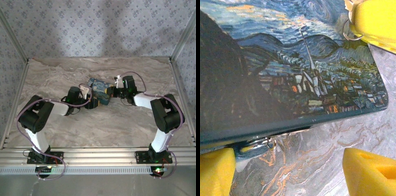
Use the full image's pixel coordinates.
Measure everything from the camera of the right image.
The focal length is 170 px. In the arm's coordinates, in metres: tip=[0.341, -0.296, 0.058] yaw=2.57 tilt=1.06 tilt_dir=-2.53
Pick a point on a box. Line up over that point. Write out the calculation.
Box: pixel (276, 70)
Where the gripper would land: (258, 163)
Error right in the picture ≈ -0.031 m (measured in the arm's xy plane; from this camera angle, the point appears right of the landing spot)
Error up in the picture ≈ 0.024 m
Picture right, in the arm's axes = (cos(yaw), sin(yaw)) = (cos(2.57), sin(2.57)) = (-0.841, 0.541)
Picture up, in the arm's axes = (-sin(yaw), cos(yaw)) = (-0.541, -0.841)
Move = error right × picture right + error up × picture up = -0.031 × (-0.841, 0.541) + 0.024 × (-0.541, -0.841) = (0.013, -0.037) m
Goal = tip + move = (0.341, -0.296) + (0.013, -0.037) = (0.354, -0.333) m
Length of the move = √(0.013² + (-0.037)²) = 0.039 m
Already lined up (within 0.02 m)? 0.039 ≥ 0.02, so no
